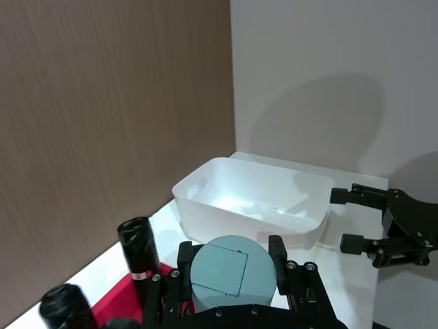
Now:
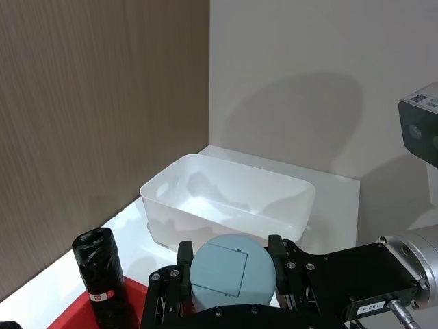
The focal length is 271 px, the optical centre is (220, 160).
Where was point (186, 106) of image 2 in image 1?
[213, 114]
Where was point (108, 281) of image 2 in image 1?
[146, 261]
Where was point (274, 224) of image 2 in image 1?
[297, 219]
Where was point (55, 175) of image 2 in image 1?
[101, 177]
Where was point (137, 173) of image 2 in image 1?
[170, 177]
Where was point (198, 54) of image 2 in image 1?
[222, 66]
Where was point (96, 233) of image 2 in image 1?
[136, 221]
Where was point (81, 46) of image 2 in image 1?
[120, 66]
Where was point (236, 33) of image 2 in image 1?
[256, 44]
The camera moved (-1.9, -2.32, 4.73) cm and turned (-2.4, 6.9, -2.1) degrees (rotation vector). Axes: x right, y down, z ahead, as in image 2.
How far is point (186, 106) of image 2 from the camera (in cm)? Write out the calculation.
Same point in image 1: (213, 114)
Lens distortion: small
With the camera's turn undone = (213, 114) rotated by (2.4, -6.9, 2.1) degrees = (182, 101)
Disparity in y = 101 - 106 = -5 px, too small to triangulate
Estimated depth ~ 77.2 cm
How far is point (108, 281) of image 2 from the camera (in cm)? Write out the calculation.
Same point in image 1: (146, 261)
Lens distortion: small
With the camera's turn undone = (146, 261) rotated by (2.4, -6.9, 2.1) degrees = (107, 249)
Disparity in y = 249 - 281 = -32 px
Pixels from centre = 249 - 160 = 89 px
Depth = (focal length * move down - pixels from centre * move ahead) / disparity = (271 * (-2.32) - 89 * 4.73) / (-32) = (-628.72 - 420.97) / (-32) = -1049.69 / (-32) = 32.8 cm
